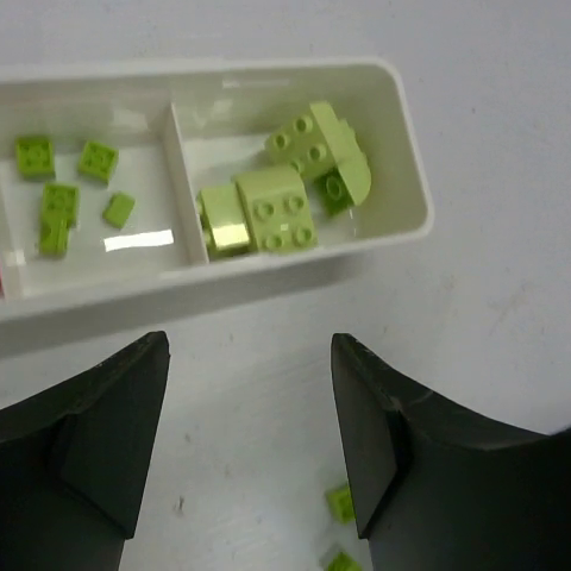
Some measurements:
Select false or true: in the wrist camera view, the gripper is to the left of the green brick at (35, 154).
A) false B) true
A

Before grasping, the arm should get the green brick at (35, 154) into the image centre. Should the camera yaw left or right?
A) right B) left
B

